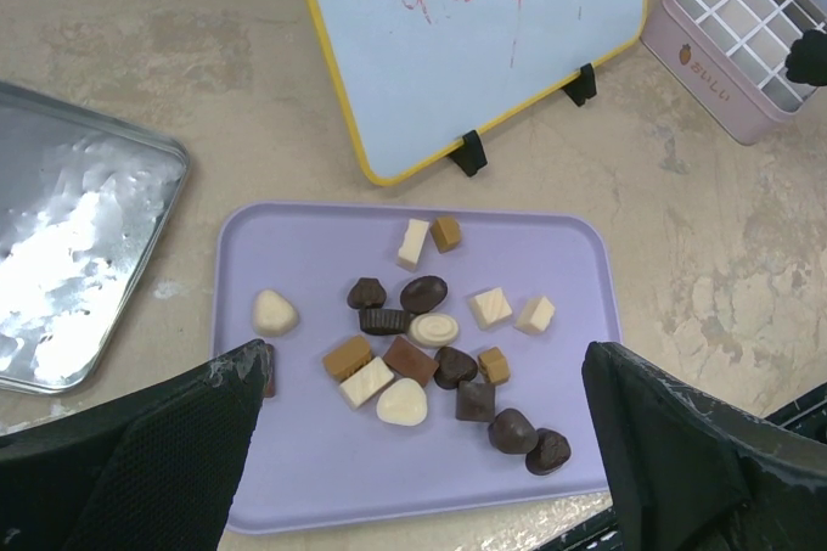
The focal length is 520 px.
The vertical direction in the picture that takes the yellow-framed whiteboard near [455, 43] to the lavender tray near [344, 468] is down.
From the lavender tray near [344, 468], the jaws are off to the right as seen in the photo.
